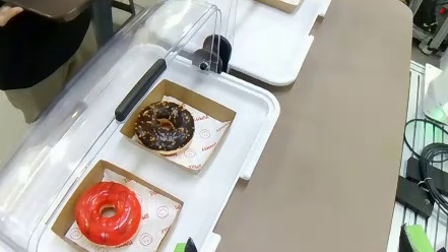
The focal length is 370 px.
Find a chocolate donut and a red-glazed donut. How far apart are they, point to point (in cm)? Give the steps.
Chocolate donut: pixel (164, 128), depth ~ 55.5 cm
Red-glazed donut: pixel (110, 232), depth ~ 43.7 cm
Gap in the image plane ~ 14.2 cm
Depth gap = 55.5 - 43.7 = 11.8 cm
Distance = sqrt(gap in the image plane**2 + depth gap**2) = sqrt(14.2**2 + 11.8**2) = 18.5 cm
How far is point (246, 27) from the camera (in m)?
0.774
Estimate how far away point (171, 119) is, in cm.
56.8
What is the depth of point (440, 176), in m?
0.829
